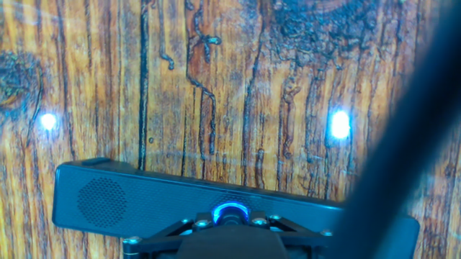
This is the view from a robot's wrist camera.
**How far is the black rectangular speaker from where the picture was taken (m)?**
0.287 m

